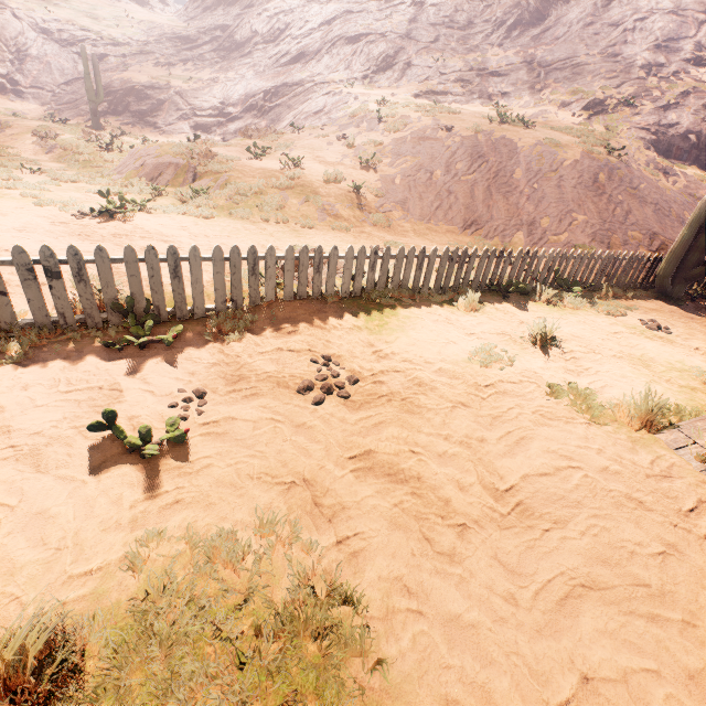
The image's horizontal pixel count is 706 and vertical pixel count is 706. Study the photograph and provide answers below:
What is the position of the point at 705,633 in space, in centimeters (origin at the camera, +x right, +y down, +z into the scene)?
(220, 175, 220)

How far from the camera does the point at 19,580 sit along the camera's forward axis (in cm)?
201

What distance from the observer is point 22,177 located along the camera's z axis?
12.5m

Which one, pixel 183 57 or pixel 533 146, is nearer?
pixel 533 146

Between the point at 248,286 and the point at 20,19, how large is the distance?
51.5m

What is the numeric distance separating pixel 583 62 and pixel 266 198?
90.2 ft

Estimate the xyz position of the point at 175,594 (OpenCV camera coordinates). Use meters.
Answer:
(-1.04, 1.42, 2.07)

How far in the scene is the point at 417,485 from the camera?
3045 mm

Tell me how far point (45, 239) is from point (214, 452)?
600 cm

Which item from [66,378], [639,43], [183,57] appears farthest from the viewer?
[183,57]

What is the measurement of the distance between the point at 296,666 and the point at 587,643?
1780mm

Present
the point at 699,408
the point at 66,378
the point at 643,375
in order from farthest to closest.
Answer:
the point at 643,375 → the point at 699,408 → the point at 66,378

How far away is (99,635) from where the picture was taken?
5.96ft

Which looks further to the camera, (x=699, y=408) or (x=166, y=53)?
(x=166, y=53)

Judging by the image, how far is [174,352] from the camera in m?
4.27

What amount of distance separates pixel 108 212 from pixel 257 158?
7.95 metres

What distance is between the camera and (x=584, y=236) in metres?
11.6

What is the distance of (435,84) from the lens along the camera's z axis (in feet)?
82.7

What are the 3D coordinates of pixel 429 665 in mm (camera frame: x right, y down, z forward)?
(429, 1749, 1974)

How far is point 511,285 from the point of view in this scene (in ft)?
25.8

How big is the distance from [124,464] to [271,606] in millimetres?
1655

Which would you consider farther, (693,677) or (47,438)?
(47,438)

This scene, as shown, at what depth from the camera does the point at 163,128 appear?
2970cm
